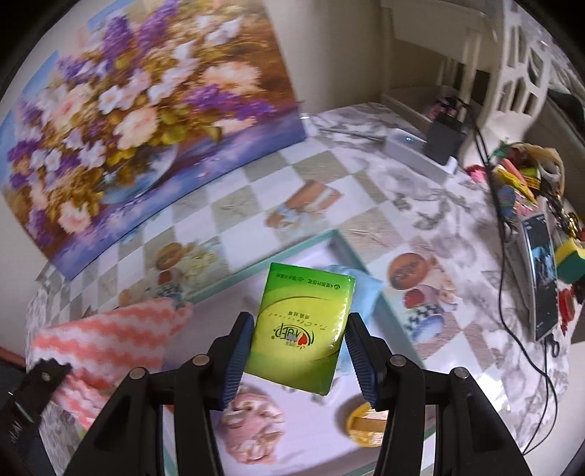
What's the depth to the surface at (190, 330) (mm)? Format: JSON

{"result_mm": 237}

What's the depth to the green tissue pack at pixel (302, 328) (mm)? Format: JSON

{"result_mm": 108}

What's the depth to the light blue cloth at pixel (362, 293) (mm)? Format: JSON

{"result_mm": 189}

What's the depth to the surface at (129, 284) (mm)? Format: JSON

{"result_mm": 282}

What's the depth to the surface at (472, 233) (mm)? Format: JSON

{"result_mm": 239}

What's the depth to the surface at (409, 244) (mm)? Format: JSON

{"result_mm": 247}

